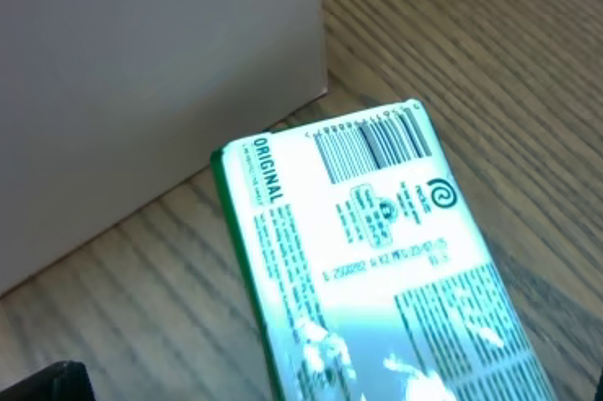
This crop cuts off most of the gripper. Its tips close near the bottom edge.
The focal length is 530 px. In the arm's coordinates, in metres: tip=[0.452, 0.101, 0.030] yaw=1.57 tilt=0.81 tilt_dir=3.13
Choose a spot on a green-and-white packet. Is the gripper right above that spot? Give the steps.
Green-and-white packet: at (382, 304)
Where the gripper would land: (334, 396)
Error right in the image ≈ 0.010 m
Error up in the image ≈ 0.018 m
Image right, in the arm's axes = (cos(yaw), sin(yaw)) = (cos(1.57), sin(1.57)) = (0.001, 1.000)
Image up, in the arm's axes = (-sin(yaw), cos(yaw)) = (-1.000, 0.001)
Move = error right * image right + error up * image up = 0.010 * (0.001, 1.000) + 0.018 * (-1.000, 0.001) = (-0.018, 0.010) m
New position = tip + move = (0.452, 0.101) + (-0.018, 0.010) = (0.434, 0.111) m
Distance to move = sqrt((-0.018)^2 + 0.010^2) = 0.021 m
Lined up (within 0.02 m)? 0.021 >= 0.02, so no
